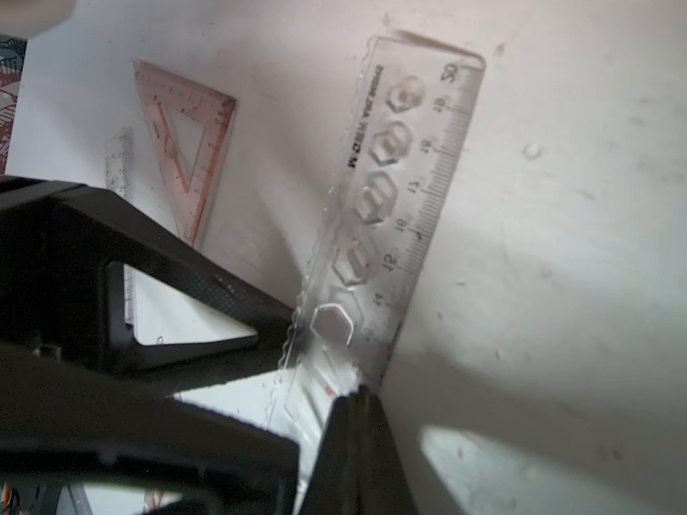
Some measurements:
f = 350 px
In the plane perpendicular to the gripper's axis, the tool must move to align with the pink stencil ruler at (186, 111) by 80 millimeters left and 53 millimeters up.
Along where the gripper points, the separation between its tips and the pink stencil ruler at (186, 111) is 105 millimeters.
